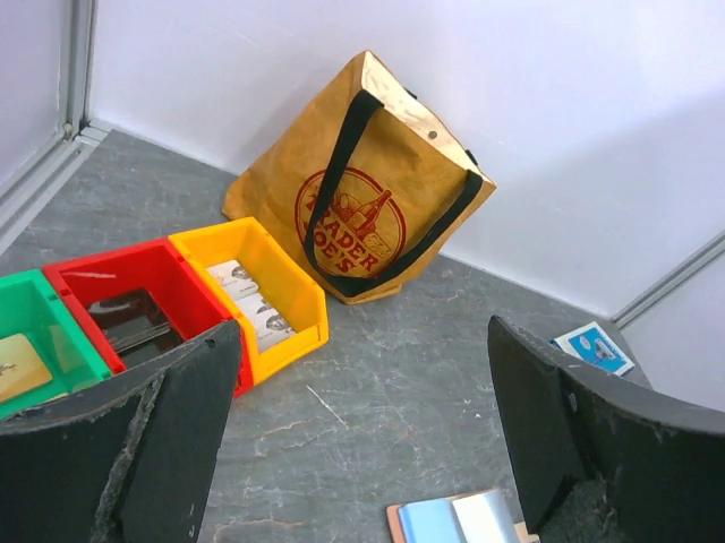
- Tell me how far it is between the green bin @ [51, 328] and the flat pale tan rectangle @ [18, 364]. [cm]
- 4.4 cm
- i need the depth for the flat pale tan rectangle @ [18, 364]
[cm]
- 38.4 cm
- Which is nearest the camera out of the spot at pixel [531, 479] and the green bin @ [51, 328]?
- the spot at pixel [531, 479]
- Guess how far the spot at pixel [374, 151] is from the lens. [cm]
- 51.4 cm
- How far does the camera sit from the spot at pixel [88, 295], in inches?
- 17.2 in
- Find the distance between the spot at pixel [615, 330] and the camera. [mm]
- 1032 mm
